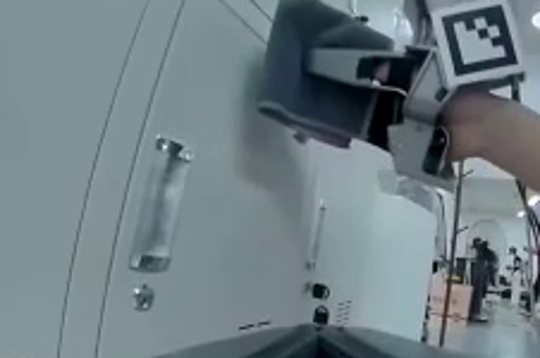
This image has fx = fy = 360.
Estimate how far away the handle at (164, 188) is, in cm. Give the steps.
Real span ≈ 10.9 cm
Edge pixels: (147, 270), (174, 142)
Span in pixels = √((174 - 147)² + (270 - 142)²) = 131 px
Distance from the camera = focal length · real span / span in pixels = 360 · 10.9 / 131 = 30.0 cm
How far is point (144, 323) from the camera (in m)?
0.27
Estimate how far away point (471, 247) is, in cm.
519.6
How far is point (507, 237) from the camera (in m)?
5.15
